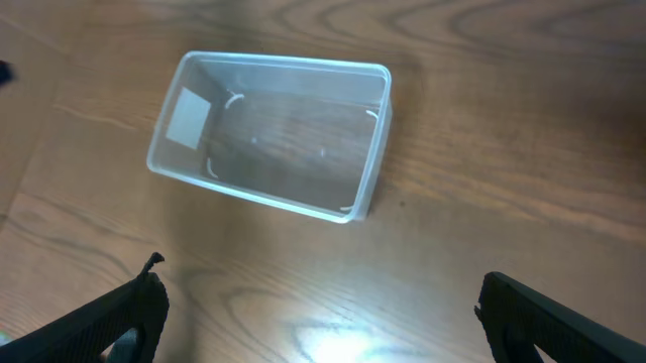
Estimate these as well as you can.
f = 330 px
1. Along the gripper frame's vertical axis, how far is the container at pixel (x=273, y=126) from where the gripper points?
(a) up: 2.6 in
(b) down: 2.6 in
(b) down: 2.6 in
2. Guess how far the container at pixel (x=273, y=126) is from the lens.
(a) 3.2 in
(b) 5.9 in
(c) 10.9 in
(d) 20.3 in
(d) 20.3 in
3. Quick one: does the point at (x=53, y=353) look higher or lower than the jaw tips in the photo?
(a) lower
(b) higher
(a) lower
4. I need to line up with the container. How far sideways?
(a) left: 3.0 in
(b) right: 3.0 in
(a) left: 3.0 in
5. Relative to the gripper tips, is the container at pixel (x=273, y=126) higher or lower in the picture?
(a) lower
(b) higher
(b) higher
